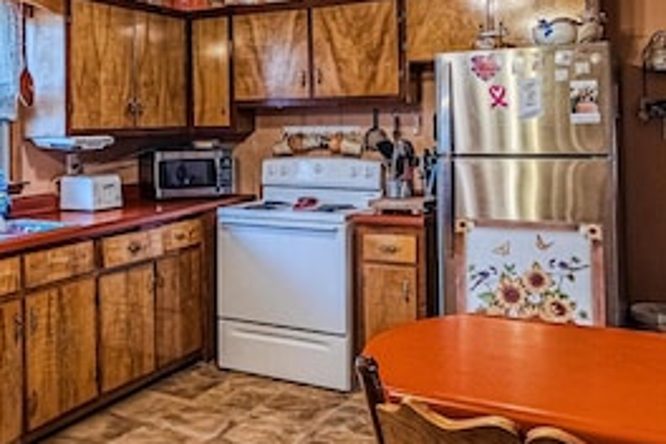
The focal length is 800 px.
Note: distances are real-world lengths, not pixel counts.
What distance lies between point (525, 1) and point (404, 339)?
2827 millimetres

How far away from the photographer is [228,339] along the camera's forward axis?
452 cm

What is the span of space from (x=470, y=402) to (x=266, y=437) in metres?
2.21

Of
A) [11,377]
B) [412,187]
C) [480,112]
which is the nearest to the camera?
[11,377]

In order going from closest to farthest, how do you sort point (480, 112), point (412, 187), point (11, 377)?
point (11, 377) → point (480, 112) → point (412, 187)

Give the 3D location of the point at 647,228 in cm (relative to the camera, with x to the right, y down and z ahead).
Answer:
(157, 0, 457)

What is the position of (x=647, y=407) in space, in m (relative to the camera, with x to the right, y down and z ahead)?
(0.53, 0.31, 1.59)

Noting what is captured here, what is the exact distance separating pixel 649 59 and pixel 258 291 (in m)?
2.33

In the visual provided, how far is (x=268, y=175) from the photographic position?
5039 mm

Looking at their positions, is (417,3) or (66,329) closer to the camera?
(66,329)

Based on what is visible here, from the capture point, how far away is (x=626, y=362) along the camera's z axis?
72.8 inches

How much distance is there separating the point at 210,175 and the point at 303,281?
3.51 ft

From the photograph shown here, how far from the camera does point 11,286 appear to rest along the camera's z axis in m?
3.14

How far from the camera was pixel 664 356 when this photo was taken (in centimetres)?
189

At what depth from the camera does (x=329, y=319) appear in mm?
4273

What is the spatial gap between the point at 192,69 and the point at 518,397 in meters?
3.80

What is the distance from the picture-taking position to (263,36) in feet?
15.8

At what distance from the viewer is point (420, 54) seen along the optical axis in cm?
449

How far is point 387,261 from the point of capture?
170 inches

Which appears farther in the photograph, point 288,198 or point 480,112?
point 288,198

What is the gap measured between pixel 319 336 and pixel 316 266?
1.19ft

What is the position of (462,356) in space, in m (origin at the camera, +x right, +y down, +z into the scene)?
(0.26, 0.28, 1.85)

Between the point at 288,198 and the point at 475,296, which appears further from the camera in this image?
the point at 288,198
